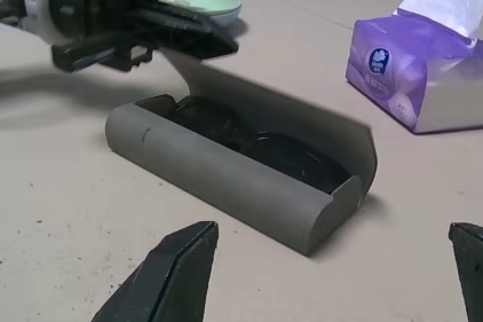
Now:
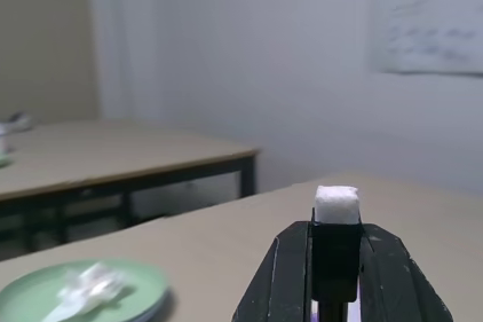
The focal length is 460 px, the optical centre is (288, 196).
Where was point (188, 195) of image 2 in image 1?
hidden
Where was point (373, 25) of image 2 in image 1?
out of view
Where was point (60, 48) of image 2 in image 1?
out of view
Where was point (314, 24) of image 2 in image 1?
out of view
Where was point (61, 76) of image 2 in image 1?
out of view
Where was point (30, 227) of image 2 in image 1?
hidden
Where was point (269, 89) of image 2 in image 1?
out of view
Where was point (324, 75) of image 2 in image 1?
out of view
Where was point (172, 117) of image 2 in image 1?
out of view
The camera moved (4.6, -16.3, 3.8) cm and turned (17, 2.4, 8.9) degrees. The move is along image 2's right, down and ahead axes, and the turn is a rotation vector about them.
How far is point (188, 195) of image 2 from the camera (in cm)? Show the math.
Same point in image 1: hidden, so can't triangulate
Estimated depth ≈ 256.3 cm
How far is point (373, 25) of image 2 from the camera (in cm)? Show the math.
Same point in image 1: out of view, so can't triangulate
Estimated depth ≈ 160.6 cm
